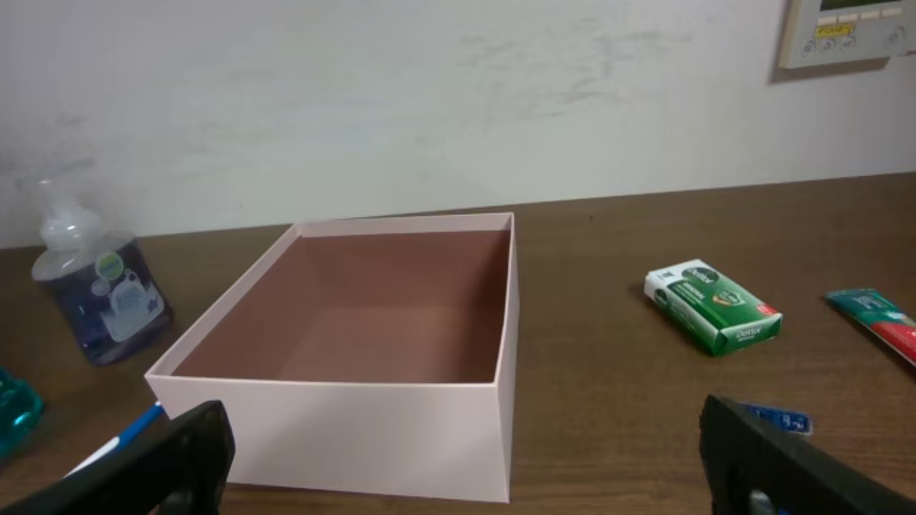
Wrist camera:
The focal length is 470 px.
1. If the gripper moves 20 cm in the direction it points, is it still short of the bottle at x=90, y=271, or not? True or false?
true
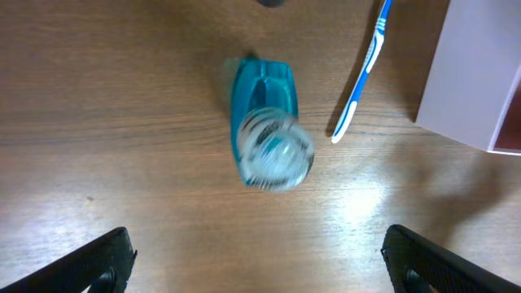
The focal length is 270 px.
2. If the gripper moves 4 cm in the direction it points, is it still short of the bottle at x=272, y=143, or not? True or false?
false
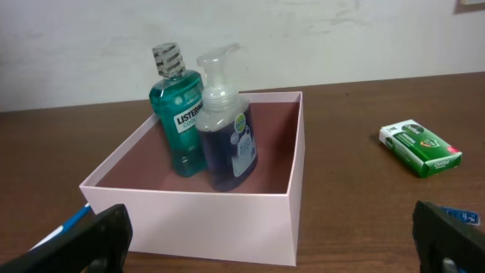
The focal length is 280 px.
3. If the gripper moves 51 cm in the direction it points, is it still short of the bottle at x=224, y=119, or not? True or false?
false
